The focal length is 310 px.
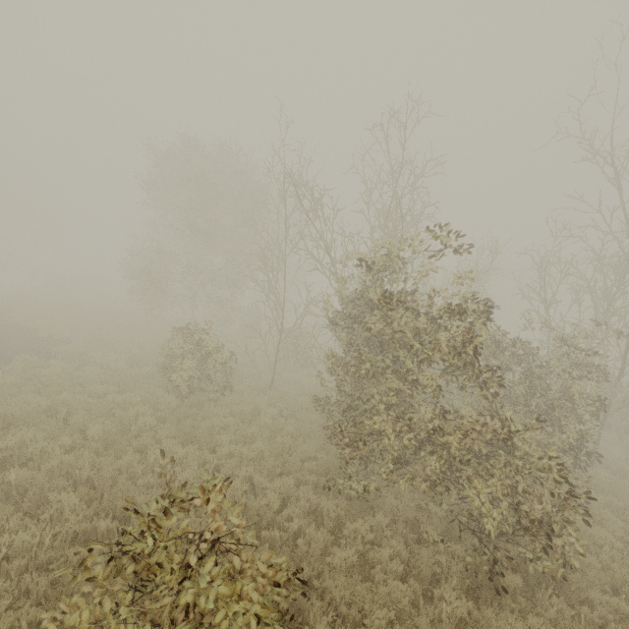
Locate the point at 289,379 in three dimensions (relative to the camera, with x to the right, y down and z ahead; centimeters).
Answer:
(-134, 349, 1680)

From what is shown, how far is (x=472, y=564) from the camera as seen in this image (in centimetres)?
625

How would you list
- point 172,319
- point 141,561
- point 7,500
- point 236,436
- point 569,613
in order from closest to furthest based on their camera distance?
point 141,561 → point 569,613 → point 7,500 → point 236,436 → point 172,319

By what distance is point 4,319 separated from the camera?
18141mm

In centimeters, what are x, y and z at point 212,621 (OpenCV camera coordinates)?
(-85, 257, 263)

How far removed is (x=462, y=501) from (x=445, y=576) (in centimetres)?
238

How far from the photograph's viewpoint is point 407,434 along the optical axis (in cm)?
636

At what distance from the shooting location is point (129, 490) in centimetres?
629

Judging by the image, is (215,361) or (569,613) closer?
(569,613)

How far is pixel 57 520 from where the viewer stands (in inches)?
212

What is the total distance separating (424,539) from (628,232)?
46.2 ft

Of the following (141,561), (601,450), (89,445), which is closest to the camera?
(141,561)

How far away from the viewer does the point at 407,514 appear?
688cm

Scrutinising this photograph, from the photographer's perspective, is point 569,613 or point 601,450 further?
point 601,450

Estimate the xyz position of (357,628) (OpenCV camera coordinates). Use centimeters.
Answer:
(62, 454, 455)

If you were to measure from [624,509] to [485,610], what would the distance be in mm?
8426

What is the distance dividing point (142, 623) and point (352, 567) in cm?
439

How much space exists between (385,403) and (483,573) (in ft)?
11.1

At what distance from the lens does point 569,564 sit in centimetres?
630

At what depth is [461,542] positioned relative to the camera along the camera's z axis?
6836 mm

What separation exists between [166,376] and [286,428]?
5073mm

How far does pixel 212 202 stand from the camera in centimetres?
2222

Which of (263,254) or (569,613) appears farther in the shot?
(263,254)
